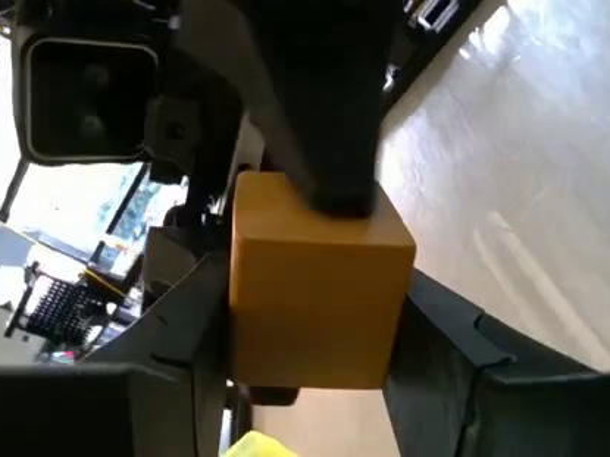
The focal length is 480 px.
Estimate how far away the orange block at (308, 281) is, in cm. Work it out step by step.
True size ≈ 3.0 cm
Endpoints: (229, 277), (408, 287)
Size in the image = √((408 − 229)² + (287 − 277)²) = 179 px
Distance from the camera = focal length × true size ÷ size in the image = 480 × 3.0 ÷ 179 = 8.0 cm
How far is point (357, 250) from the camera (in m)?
0.075
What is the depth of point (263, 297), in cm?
7.8
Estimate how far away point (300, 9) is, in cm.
12.3
